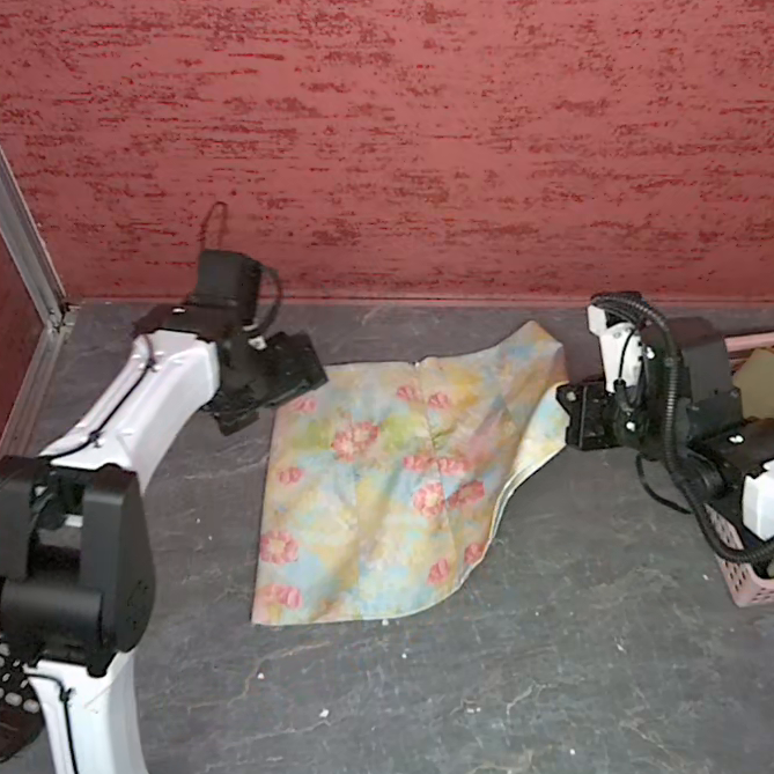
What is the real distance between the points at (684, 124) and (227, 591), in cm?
78.6
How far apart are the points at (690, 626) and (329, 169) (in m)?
0.706
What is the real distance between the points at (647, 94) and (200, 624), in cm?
80.3
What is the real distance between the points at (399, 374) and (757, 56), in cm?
58.6
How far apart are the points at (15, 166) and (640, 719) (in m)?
1.009
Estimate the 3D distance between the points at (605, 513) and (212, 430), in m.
0.510
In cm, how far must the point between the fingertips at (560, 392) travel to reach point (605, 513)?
21.5
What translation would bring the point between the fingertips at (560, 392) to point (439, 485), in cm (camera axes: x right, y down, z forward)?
-12.4, 11.4, 14.2
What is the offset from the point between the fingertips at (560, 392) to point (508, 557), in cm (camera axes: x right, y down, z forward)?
-4.4, 19.4, 10.1
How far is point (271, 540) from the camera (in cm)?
97.6
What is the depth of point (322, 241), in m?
1.191
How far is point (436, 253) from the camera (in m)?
1.202
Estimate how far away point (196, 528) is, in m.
1.002
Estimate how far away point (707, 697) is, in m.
0.881
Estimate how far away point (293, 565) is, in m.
0.963
